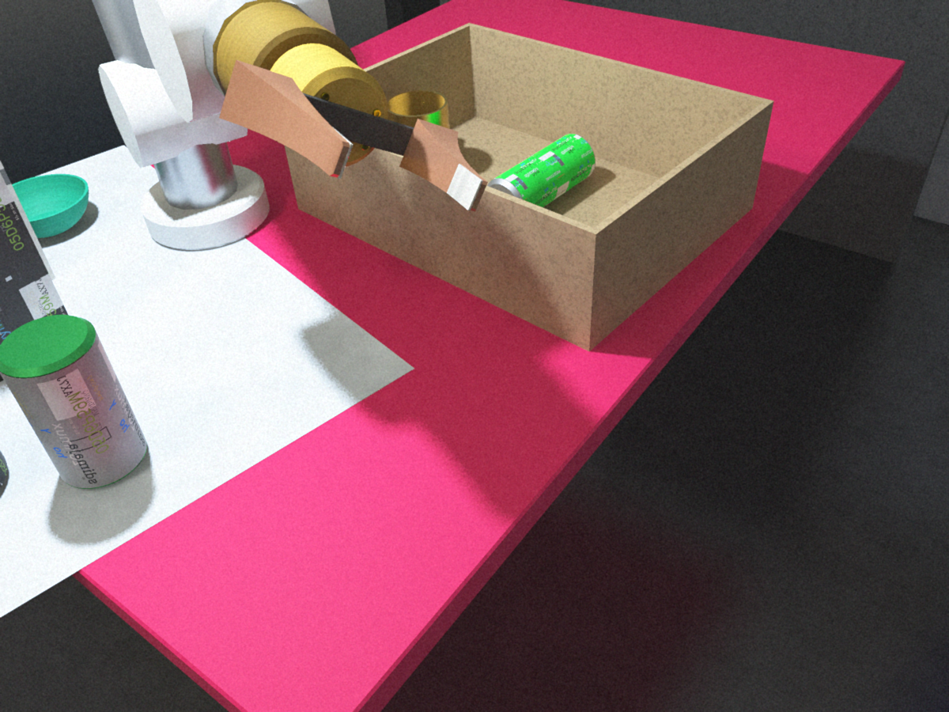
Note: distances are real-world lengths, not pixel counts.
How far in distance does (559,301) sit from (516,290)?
5.0cm

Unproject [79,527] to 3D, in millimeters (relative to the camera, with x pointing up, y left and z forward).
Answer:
(-124, 287, 587)

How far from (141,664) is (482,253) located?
2.940 ft

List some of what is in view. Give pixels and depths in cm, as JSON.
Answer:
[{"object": "can", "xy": [73, 399], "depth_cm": 55.6}]

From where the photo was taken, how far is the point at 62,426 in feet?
1.86

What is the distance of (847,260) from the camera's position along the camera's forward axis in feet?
6.25

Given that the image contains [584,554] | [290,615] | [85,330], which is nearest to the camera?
[290,615]

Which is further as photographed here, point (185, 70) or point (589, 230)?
point (589, 230)

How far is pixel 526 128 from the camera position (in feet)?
3.34

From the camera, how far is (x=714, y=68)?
1.16 meters

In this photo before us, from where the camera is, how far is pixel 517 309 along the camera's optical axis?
742 millimetres

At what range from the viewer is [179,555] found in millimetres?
564

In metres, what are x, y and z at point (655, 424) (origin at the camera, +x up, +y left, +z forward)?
(-0.130, -0.345, 1.537)

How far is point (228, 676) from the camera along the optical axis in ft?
1.62

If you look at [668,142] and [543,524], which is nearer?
[668,142]

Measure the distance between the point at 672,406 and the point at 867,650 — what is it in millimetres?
548

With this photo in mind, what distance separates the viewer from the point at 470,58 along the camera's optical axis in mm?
1018

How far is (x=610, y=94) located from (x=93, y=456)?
0.65 metres
